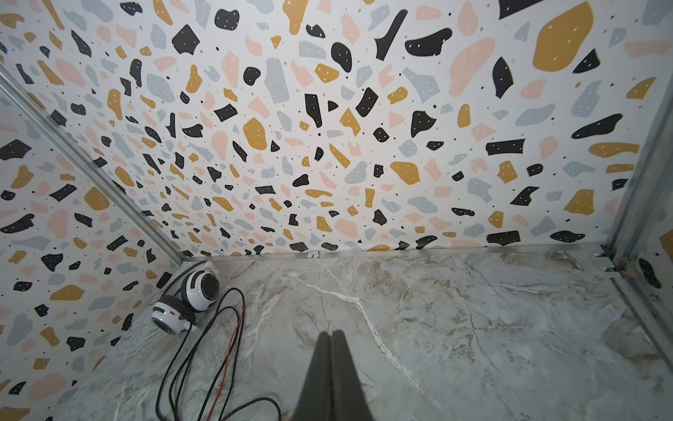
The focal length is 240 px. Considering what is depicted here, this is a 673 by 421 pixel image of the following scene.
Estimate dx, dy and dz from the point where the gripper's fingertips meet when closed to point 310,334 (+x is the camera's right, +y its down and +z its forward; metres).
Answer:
(-0.042, 0.191, 0.387)

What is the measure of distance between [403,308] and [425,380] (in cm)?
11.5

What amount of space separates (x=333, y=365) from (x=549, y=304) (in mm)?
471

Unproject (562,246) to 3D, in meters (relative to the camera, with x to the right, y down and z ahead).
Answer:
(0.436, 0.068, 0.445)

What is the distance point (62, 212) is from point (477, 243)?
1077 mm

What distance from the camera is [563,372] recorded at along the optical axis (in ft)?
1.029

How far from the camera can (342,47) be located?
14.50 inches

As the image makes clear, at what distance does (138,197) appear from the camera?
2.484 feet

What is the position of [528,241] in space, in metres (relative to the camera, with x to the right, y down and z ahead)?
(0.397, 0.062, 0.475)

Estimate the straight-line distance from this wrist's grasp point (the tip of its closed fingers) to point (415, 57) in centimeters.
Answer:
38.6

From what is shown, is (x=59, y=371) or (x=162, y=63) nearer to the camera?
(x=162, y=63)

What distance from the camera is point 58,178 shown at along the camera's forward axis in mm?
652

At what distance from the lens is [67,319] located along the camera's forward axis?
0.641 metres

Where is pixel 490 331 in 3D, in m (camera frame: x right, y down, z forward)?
(0.254, 0.184, 0.376)

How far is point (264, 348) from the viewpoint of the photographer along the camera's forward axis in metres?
0.495

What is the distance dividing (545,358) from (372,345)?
24.8 cm

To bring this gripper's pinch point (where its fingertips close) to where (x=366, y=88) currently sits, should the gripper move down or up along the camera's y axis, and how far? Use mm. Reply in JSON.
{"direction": "up", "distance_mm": 237}

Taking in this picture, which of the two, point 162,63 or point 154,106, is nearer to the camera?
point 162,63

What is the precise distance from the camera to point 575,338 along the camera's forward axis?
335 millimetres

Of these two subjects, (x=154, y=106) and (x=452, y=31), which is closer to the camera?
(x=452, y=31)

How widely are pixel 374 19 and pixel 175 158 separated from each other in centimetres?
55.3

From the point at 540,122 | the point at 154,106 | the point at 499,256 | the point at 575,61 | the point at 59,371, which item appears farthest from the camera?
the point at 59,371

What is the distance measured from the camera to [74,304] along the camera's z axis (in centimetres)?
65.6

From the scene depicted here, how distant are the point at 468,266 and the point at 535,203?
0.157 m

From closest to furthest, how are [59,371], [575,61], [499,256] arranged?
[575,61]
[499,256]
[59,371]

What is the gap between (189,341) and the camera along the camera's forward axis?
1.908 ft

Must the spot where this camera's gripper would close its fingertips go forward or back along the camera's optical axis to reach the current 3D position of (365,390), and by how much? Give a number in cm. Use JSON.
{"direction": "forward", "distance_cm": 28.3}
